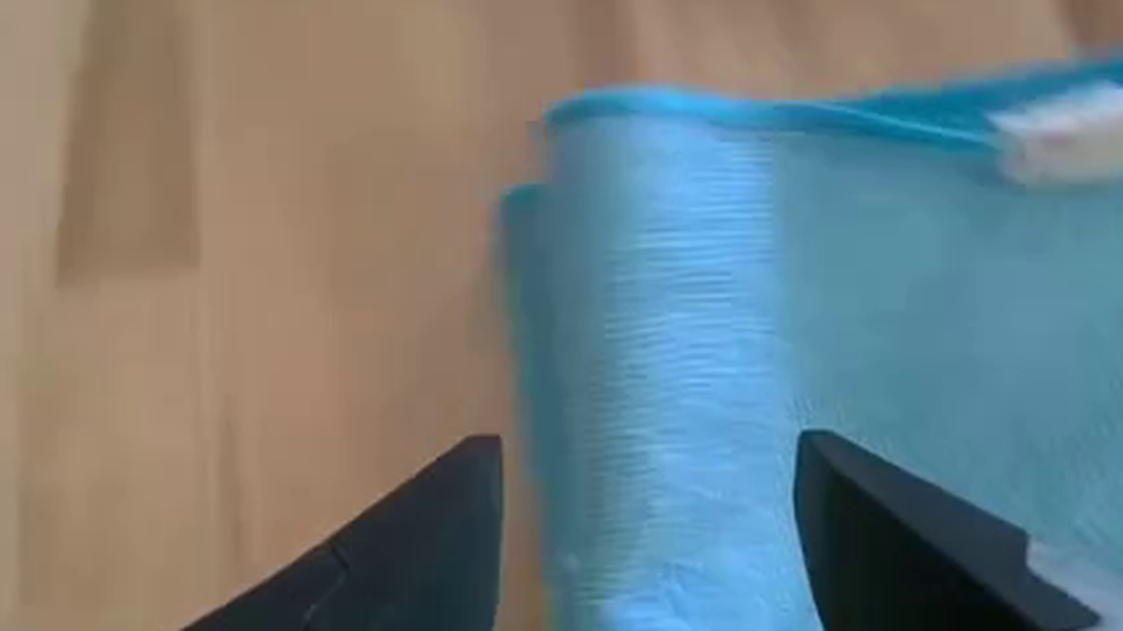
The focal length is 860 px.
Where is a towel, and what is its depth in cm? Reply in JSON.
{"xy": [1098, 345], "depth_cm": 16.0}
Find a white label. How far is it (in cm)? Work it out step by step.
Position in the image: (1079, 135)
Edge pixels: (1075, 89), (1084, 183)
Size in pixels = √((1084 - 1075)² + (183 - 89)²) = 94 px
Physical size ≈ 2.0 cm
Depth = focal length × physical size / size in pixels = 860 × 2.0 / 94 = 18.3 cm
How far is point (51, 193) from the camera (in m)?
0.178
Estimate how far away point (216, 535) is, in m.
0.161
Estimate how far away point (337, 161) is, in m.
0.176
